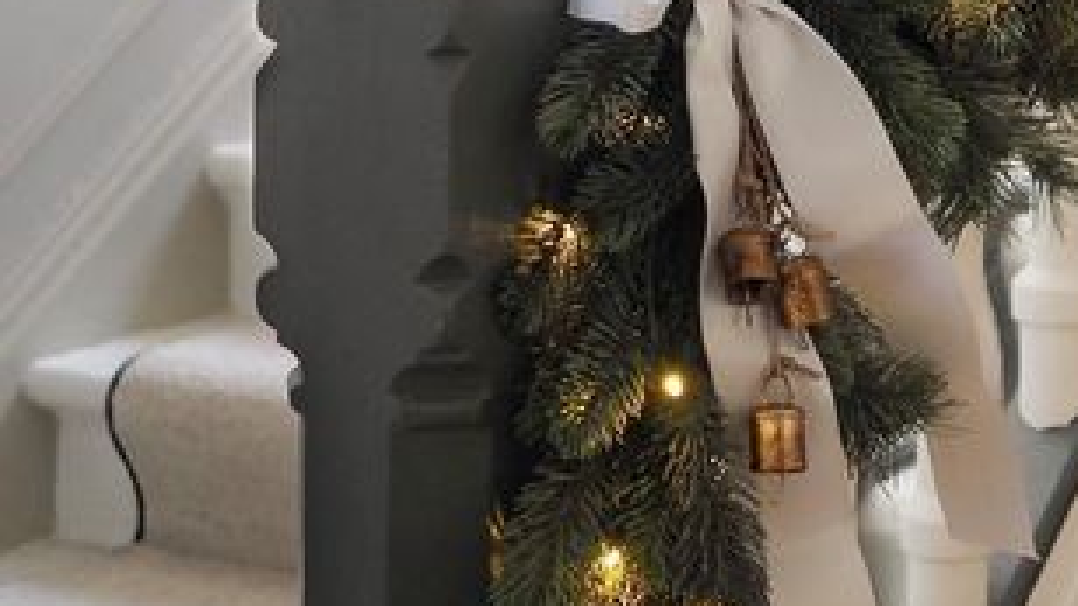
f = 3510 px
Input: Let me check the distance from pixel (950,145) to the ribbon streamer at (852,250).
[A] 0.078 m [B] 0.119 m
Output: A
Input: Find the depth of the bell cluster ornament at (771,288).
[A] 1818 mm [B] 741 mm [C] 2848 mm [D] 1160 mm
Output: A
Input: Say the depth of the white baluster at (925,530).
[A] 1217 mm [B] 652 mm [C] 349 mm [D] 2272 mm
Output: D
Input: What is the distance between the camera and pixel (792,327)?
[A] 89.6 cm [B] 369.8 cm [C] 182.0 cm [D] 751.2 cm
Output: C
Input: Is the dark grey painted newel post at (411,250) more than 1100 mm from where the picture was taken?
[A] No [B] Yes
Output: B
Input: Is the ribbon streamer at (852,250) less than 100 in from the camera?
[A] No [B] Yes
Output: B
